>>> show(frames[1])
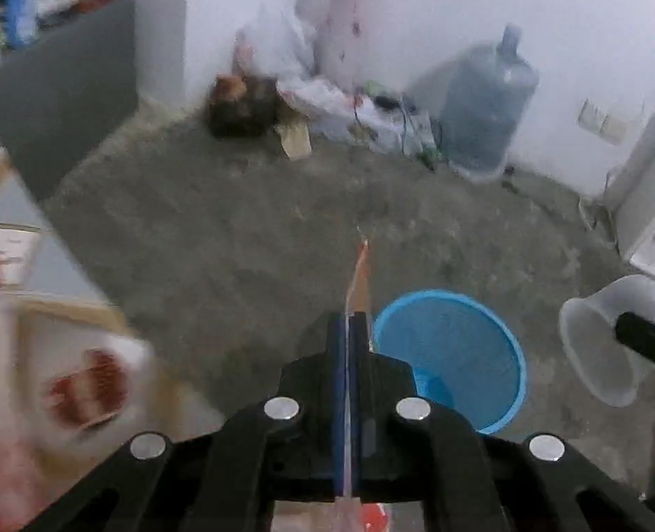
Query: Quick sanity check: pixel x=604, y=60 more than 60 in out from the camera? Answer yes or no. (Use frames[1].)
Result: no
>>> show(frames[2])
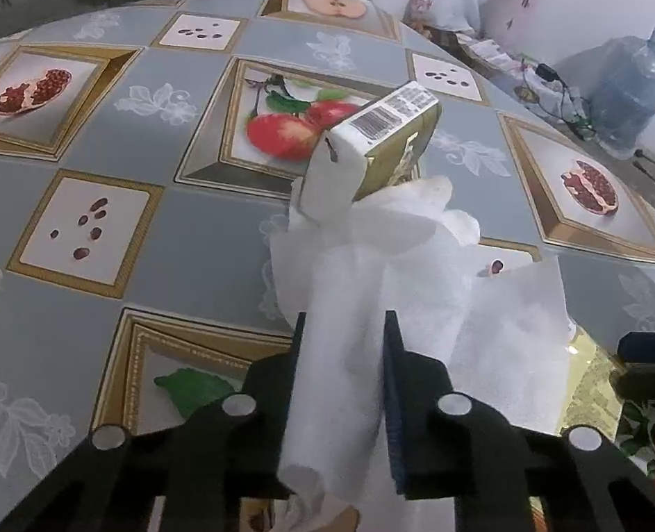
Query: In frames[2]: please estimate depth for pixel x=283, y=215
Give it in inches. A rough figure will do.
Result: about 8 in
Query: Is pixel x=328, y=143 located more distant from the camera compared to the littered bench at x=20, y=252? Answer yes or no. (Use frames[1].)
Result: yes
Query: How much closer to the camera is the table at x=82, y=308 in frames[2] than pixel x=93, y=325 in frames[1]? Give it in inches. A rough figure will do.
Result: 4 in
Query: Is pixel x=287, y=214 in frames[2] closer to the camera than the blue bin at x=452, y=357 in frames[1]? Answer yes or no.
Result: yes
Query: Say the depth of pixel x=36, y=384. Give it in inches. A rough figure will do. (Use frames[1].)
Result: about 9 in
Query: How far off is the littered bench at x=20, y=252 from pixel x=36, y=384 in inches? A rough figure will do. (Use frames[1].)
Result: about 5 in
